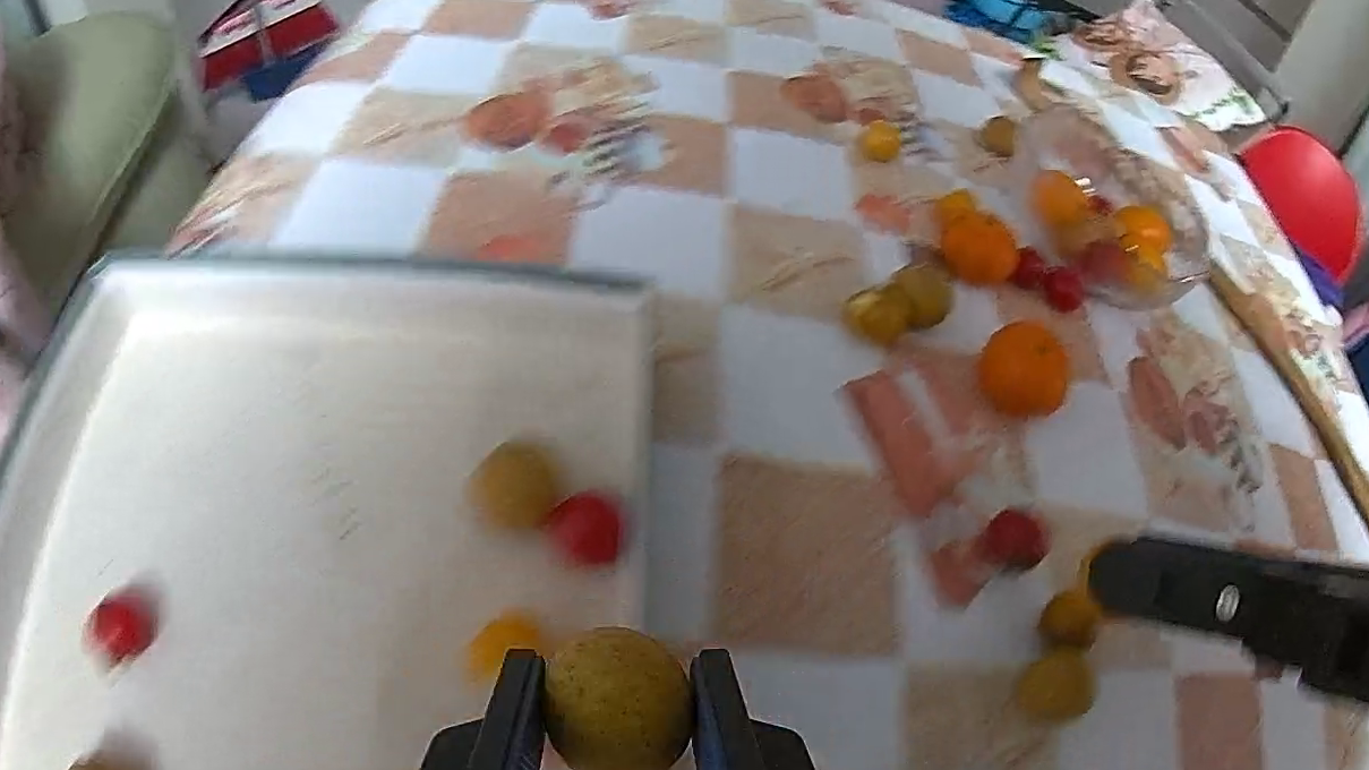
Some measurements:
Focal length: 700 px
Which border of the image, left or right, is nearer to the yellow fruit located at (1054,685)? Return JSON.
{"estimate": "right"}
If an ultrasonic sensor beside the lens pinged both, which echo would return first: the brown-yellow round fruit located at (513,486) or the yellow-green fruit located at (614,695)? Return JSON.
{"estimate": "the yellow-green fruit"}
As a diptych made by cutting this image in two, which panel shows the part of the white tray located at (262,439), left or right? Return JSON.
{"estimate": "left"}
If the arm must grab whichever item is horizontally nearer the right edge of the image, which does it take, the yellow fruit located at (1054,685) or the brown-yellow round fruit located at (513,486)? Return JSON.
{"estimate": "the yellow fruit"}
